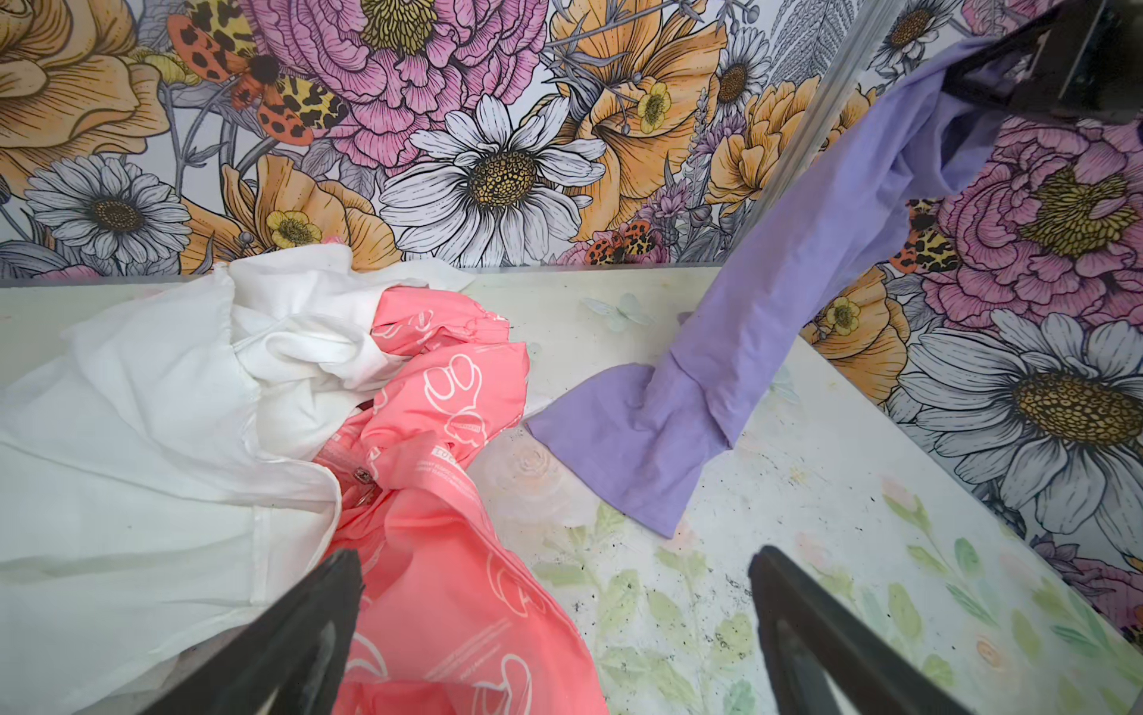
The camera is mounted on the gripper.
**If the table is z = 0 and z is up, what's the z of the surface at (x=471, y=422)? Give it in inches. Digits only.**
5.3

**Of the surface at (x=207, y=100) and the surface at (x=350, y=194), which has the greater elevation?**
surface at (x=207, y=100)

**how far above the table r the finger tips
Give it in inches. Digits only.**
10.2

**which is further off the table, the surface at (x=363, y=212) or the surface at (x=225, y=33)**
surface at (x=225, y=33)

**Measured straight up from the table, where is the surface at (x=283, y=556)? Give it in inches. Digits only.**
4.2

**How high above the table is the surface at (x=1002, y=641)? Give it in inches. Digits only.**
0.0

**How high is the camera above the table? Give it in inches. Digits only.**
14.1

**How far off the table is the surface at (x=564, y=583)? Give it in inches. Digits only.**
0.0

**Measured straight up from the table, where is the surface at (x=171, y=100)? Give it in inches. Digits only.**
7.0

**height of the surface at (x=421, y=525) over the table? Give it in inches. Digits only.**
5.8

